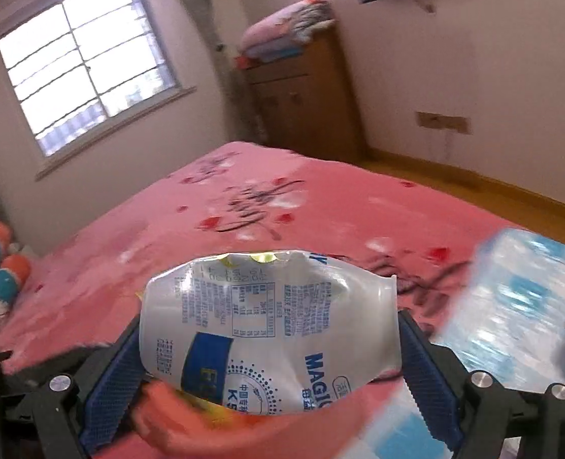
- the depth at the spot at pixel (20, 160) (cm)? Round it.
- The depth is 188cm.
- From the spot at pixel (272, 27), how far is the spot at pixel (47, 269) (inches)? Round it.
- Best guess: 70in.
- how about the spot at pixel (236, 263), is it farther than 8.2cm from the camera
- yes
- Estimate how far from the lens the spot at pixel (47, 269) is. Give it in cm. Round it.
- The spot at pixel (47, 269) sits about 121cm away.
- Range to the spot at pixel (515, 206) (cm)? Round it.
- It's 122cm away.
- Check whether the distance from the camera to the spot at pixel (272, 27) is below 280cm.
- yes
